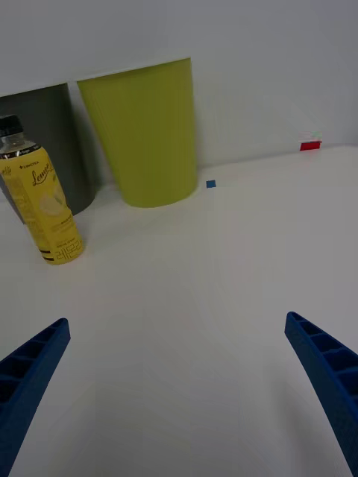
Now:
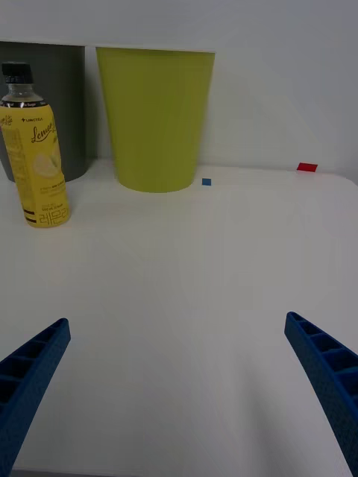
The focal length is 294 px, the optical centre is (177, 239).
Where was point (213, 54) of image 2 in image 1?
[189, 58]
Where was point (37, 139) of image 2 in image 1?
[38, 182]
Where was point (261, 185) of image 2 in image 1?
[266, 175]
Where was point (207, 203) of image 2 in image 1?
[215, 205]
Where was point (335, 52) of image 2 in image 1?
[312, 25]
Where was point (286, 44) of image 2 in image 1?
[260, 30]
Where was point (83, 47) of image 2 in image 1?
[65, 84]
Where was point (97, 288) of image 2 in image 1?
[121, 312]
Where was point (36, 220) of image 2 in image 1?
[54, 258]
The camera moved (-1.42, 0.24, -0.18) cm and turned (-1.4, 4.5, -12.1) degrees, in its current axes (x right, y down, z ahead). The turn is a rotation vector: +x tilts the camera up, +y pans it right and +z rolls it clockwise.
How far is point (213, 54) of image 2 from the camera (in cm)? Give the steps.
Same point in image 1: (189, 58)
Lens distortion: small
With the camera's turn undone = (189, 58) rotated by (1.4, -4.5, 12.1) degrees = (205, 53)
Parallax in x = 205 - 213 = -8 px, too small to triangulate
Depth by eye ~ 45.0 cm
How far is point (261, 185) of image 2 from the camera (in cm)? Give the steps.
Same point in image 1: (266, 175)
Lens distortion: small
With the camera's turn undone = (266, 175) rotated by (1.4, -4.5, 12.1) degrees = (254, 186)
Parallax in x = 254 - 261 = -7 px, too small to triangulate
Depth by eye ~ 59.8 cm
